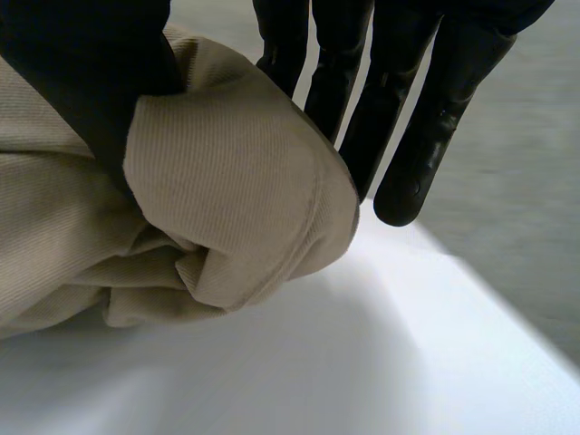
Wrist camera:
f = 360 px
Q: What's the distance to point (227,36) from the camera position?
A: Its depth is about 438 millimetres.
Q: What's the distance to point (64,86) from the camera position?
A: Its depth is about 67 millimetres.
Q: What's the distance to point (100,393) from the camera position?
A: Its depth is about 109 millimetres.
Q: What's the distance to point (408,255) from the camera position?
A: Its depth is about 271 millimetres.
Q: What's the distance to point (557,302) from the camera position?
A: Its depth is about 545 millimetres.
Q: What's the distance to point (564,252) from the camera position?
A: Its depth is about 516 millimetres.
